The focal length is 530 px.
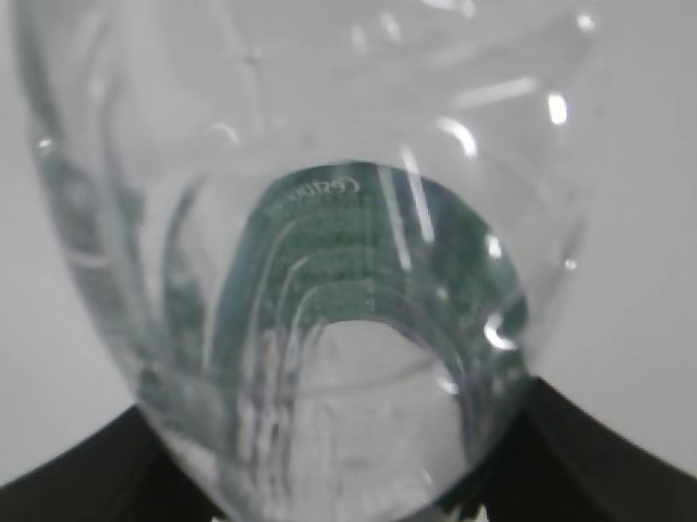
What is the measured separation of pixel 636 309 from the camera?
0.874 ft

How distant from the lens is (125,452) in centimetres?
7.3

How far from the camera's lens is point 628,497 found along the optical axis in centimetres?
6.2

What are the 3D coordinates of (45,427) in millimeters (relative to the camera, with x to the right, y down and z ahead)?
(-187, 114, 329)

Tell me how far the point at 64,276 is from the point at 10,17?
0.550ft

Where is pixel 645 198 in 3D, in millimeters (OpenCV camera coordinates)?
(150, -22, 275)

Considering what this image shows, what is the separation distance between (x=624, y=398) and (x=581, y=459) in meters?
0.22

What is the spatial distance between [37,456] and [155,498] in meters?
0.31

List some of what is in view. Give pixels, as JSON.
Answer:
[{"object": "clear bottle", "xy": [315, 216]}]

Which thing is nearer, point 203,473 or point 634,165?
point 203,473

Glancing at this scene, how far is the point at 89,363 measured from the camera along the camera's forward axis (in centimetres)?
38.7

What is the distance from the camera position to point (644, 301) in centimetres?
26.6

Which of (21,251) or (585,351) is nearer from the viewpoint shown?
(585,351)

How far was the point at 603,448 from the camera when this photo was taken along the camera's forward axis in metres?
0.07

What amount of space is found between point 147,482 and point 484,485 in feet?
0.21

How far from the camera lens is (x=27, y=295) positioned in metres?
0.33

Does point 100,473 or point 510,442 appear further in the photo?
point 510,442

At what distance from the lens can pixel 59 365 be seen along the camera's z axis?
351 millimetres
